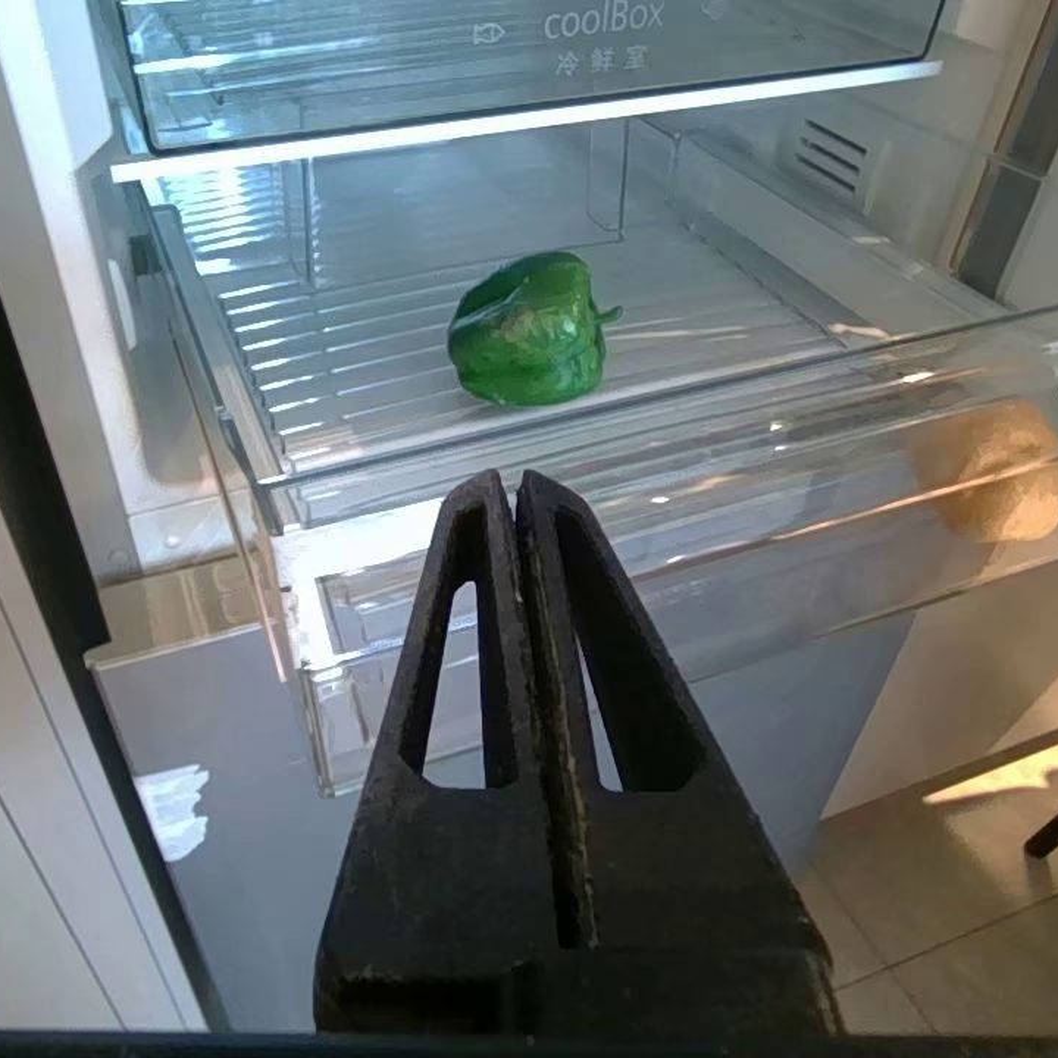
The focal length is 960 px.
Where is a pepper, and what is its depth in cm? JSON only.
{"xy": [529, 321], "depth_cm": 50.8}
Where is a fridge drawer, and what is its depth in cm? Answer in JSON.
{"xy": [811, 299], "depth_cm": 64.5}
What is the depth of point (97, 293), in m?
0.45
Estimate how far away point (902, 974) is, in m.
1.14
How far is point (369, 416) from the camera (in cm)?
56.2
